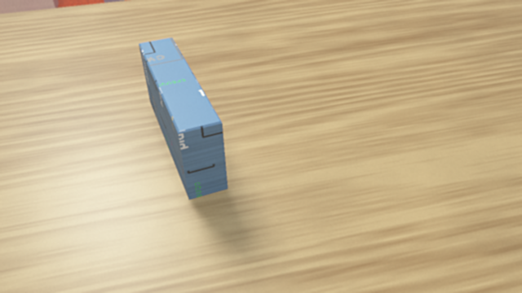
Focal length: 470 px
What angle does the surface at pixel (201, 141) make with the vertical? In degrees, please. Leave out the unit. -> 0
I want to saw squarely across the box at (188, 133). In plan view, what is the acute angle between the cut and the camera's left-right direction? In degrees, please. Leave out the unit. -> 21
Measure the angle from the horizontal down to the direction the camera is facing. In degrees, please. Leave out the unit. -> 38
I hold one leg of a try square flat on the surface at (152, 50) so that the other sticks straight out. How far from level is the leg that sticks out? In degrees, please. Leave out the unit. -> 90
